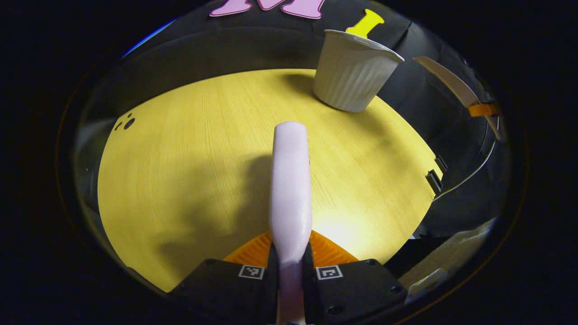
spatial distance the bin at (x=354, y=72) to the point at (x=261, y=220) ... 357 mm
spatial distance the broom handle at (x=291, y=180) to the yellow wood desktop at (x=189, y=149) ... 207 mm
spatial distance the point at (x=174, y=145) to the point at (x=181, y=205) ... 133 mm
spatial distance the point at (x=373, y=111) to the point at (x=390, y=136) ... 115 mm
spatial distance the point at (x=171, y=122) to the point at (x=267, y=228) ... 324 mm
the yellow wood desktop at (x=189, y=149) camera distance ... 211 mm
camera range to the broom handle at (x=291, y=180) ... 118 mm
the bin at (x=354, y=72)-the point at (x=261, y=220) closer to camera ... the point at (x=261, y=220)
